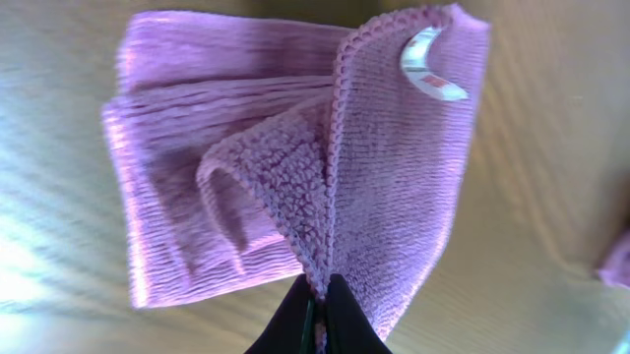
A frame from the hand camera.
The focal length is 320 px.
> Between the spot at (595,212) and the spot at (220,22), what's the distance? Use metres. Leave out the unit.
0.465
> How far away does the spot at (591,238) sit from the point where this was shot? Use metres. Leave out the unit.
0.401
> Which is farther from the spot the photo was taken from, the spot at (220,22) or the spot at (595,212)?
spot at (595,212)
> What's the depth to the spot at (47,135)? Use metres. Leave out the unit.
0.111
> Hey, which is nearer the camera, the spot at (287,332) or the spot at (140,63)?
spot at (287,332)
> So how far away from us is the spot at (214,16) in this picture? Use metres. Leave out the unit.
0.124
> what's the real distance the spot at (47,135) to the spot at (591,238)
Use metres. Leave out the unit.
0.536
